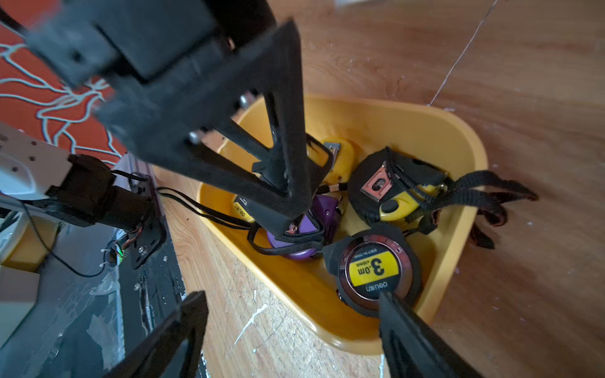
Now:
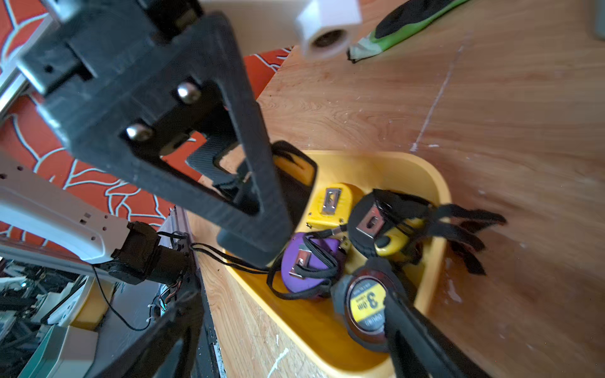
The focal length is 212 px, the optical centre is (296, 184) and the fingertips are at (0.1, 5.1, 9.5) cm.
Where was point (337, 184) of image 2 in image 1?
[336, 139]
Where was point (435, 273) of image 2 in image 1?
[462, 246]
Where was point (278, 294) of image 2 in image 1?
[260, 250]
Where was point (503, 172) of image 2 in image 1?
[521, 147]
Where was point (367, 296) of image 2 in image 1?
[371, 262]
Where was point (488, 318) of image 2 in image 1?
[483, 289]
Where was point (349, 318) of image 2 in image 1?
[345, 281]
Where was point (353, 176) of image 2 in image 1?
[356, 132]
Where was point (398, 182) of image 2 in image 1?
[411, 143]
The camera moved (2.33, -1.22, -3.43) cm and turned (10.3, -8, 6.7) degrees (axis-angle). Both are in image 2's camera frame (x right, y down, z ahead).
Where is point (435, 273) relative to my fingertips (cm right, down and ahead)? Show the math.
Same point in image 1: (462, 246)
Lens distortion: small
With the camera's turn undone = (462, 246) rotated by (-10.3, 8, -6.7) degrees = (541, 276)
Shift in x = 541 - 435 = 106 px
Pixels from centre = 541 - 296 = 245 px
Depth = (focal length * move right - pixels from centre * move ahead) / shift = (212 * 2.33 - 245 * (-3.43)) / 106 = (493.96 - (-840.35)) / 106 = 1334.31 / 106 = 12.6 cm
Right of the camera: about 8.4 cm
Down from the camera: about 4.9 cm
Offset = (right, down, depth) - fingertips = (8.4, 4.9, 12.6) - (0.1, 5.1, 9.5) = (8.3, -0.2, 3.1) cm
Would closing now pinch that exact spot? no
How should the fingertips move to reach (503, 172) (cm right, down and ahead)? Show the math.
Same point in image 1: (521, 147)
Lens distortion: small
With the camera's turn undone = (521, 147) rotated by (-10.3, 8, -6.7) degrees = (582, 151)
Shift in x = 582 - 503 = 79 px
Pixels from centre = 582 - 296 = 286 px
Depth = (focal length * move right - pixels from centre * move ahead) / shift = (212 * 2.33 - 286 * (-3.43)) / 79 = (493.96 - (-980.98)) / 79 = 1474.94 / 79 = 18.7 cm
Right of the camera: about 18.4 cm
Down from the camera: about -1.0 cm
Offset = (right, down, depth) - fingertips = (18.4, -1.0, 18.7) - (0.1, 5.1, 9.5) = (18.3, -6.1, 9.2) cm
Would closing now pinch that exact spot? no
